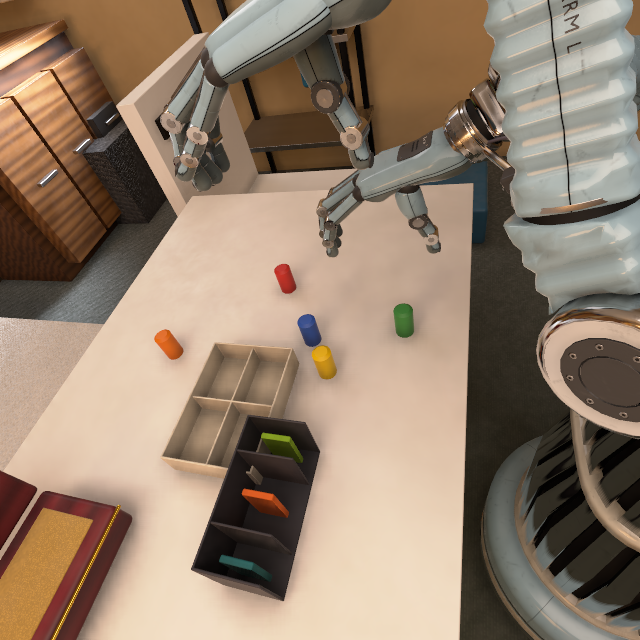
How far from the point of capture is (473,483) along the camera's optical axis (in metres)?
1.203

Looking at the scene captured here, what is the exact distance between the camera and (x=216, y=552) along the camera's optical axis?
19.18 inches

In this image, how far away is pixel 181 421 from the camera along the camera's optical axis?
62.7cm

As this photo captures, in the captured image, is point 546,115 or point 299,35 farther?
point 299,35

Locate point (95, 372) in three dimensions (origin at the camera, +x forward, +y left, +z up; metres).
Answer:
(0.782, 0.412, -0.096)

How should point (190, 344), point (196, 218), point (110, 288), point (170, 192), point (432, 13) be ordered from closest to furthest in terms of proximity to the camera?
point (190, 344)
point (196, 218)
point (170, 192)
point (432, 13)
point (110, 288)

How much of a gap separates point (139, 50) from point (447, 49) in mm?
1533

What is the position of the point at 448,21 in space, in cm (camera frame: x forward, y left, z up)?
(178.8, -53.9, 125.2)

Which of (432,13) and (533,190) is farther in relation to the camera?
(432,13)

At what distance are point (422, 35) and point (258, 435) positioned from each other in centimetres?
195.6

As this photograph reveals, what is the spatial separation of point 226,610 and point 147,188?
2.409 metres

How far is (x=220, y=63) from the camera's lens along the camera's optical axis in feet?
0.825

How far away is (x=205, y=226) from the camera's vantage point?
1.017 metres

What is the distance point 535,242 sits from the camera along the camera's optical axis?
244mm

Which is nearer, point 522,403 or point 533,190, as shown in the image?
point 533,190

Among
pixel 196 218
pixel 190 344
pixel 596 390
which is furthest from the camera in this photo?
pixel 196 218

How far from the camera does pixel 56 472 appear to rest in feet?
2.168

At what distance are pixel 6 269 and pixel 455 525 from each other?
2.651 m

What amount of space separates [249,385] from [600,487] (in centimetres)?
50.4

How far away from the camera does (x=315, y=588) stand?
1.601 ft

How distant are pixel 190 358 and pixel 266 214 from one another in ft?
1.344

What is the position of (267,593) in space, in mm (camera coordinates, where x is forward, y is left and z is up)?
(446, 55, -286)

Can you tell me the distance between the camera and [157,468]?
629mm
